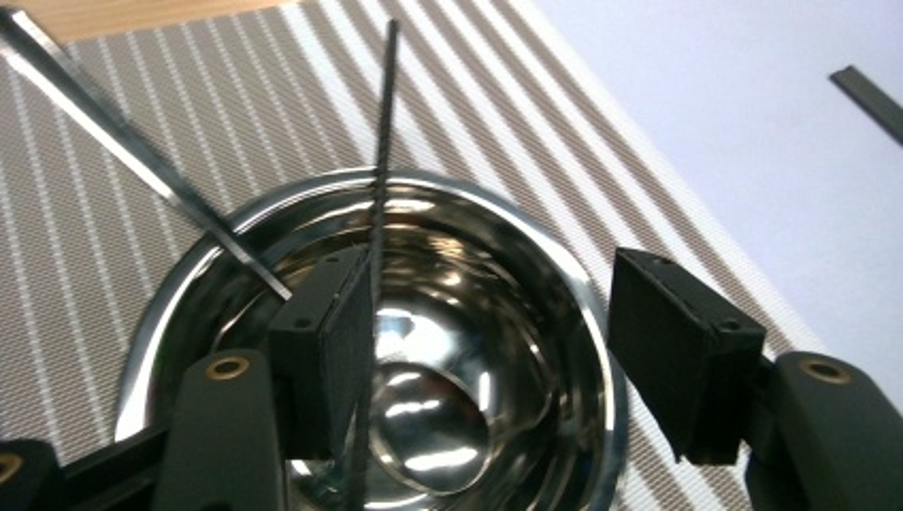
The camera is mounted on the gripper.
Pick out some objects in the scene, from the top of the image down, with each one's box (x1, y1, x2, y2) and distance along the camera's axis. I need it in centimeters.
- striped placemat: [0, 0, 818, 509], 25.4 cm
- metal spoon: [0, 6, 292, 300], 11.1 cm
- black strip: [371, 19, 398, 304], 22.9 cm
- shiny metal bowl: [117, 170, 626, 509], 16.8 cm

